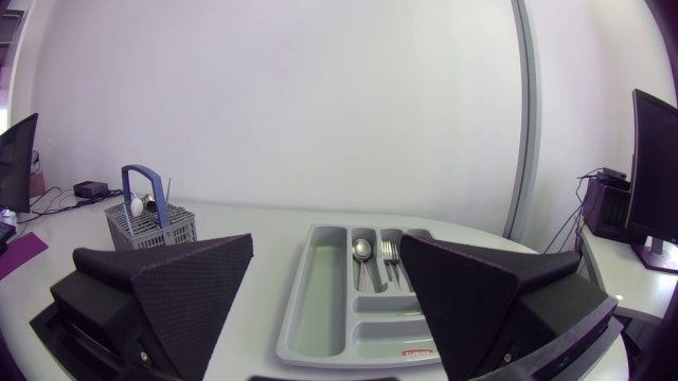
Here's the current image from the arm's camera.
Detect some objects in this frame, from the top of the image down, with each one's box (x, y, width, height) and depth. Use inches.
- gray cutlery tray: [275, 225, 165, 143]; 12.4 in
- metal spoon: [352, 239, 23, 54]; 20.2 in
- metal fork: [381, 241, 18, 47]; 19.8 in
- metal fork: [390, 243, 21, 49]; 16.1 in

